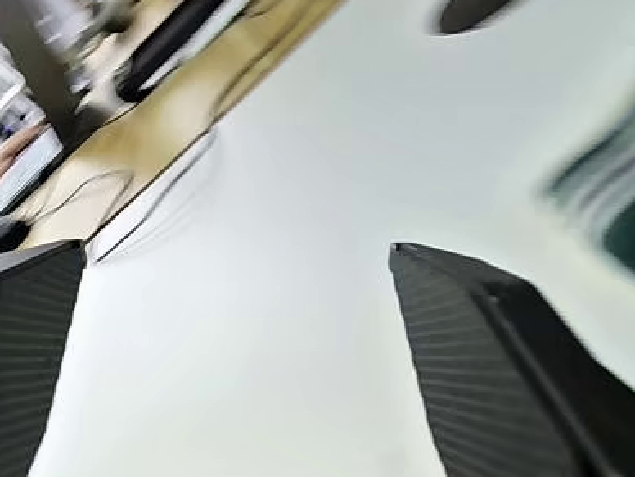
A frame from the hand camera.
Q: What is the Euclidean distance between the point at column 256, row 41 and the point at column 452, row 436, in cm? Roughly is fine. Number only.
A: 40
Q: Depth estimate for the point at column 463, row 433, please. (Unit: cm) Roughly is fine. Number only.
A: 8
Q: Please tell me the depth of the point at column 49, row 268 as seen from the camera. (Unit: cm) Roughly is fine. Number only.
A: 8
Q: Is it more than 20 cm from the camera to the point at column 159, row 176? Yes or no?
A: Yes.
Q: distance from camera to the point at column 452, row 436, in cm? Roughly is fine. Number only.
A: 8
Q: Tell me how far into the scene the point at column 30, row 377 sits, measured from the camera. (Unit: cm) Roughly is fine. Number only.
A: 7
